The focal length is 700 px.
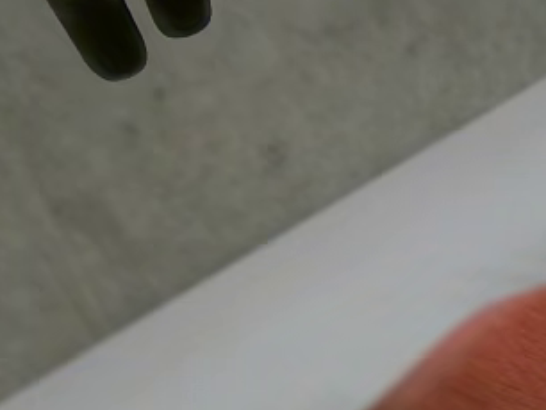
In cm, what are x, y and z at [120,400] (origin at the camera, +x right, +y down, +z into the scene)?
(-10.1, 13.2, 48.9)

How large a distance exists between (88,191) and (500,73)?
1.590 ft

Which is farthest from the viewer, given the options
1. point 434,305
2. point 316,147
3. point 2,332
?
point 316,147

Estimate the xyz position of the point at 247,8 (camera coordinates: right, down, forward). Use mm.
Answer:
(-22, -184, 670)

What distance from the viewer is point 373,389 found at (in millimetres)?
359

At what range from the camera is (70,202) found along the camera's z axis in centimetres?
61.2

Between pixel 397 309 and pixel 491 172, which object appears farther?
pixel 491 172

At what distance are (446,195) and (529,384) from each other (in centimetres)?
30.2

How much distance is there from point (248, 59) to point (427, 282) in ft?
1.034

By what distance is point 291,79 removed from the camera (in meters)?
0.693

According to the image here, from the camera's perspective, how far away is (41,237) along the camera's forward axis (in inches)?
23.77

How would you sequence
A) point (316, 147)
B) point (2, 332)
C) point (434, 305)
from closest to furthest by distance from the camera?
point (434, 305) < point (2, 332) < point (316, 147)

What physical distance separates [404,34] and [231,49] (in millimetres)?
200

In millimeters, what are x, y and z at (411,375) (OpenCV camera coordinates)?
(72, 88, 355)

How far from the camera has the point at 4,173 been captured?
1.940 feet

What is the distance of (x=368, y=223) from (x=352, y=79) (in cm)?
18.2

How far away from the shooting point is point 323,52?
0.707m

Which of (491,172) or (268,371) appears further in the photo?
(491,172)

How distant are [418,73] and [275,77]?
0.172m

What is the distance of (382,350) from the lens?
0.395 metres

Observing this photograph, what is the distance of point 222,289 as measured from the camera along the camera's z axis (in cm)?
61.2

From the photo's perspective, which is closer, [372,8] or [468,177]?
[468,177]

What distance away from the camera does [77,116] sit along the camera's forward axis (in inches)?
24.11
